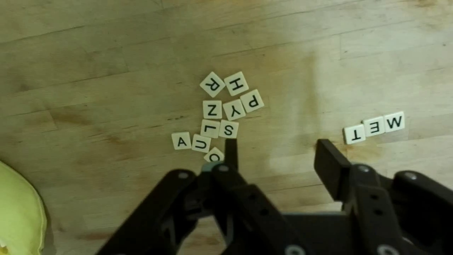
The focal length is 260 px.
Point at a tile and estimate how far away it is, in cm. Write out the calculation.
Location: (236, 84)
Opposite edges: (232, 74), (240, 93)
Span in the image = sqrt((240 - 232)**2 + (93 - 74)**2) = 21 px
Actual span ~ 1.9 cm
Depth = focal length * actual span / span in the image = 260 * 1.9 / 21 = 23.5 cm
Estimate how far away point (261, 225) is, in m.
0.079
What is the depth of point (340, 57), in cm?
23.9
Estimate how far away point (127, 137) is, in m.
0.284
